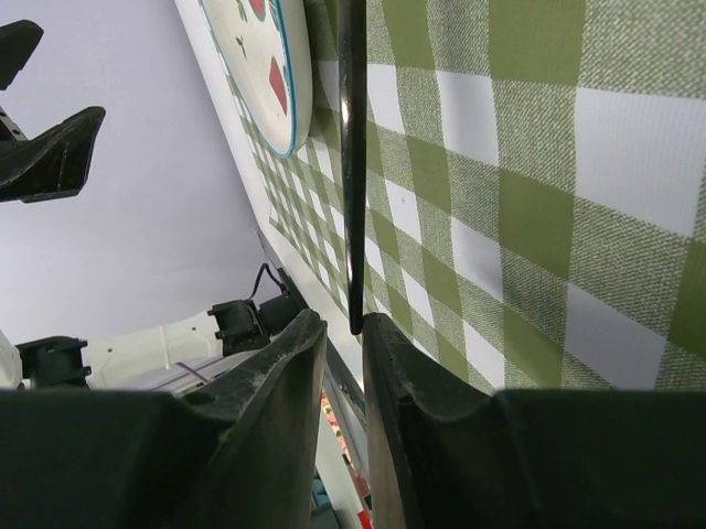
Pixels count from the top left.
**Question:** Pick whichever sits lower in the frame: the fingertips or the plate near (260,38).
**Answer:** The fingertips are lower in the frame.

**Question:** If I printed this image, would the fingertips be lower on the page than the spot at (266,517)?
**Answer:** No.

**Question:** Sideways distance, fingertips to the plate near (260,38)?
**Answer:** Estimate: 52 mm left.

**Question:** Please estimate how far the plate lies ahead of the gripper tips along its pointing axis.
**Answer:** The plate: 188 mm.

